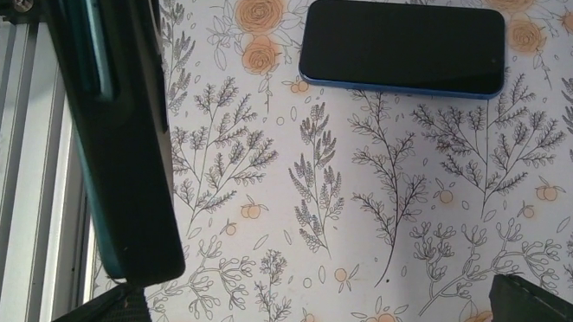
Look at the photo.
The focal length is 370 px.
### i need the depth for the phone @ (380, 46)
(Unit: cm)
about 27.4cm

### What's your best estimate of how long the phone @ (380, 46) is? (Unit: cm)
about 14.6cm

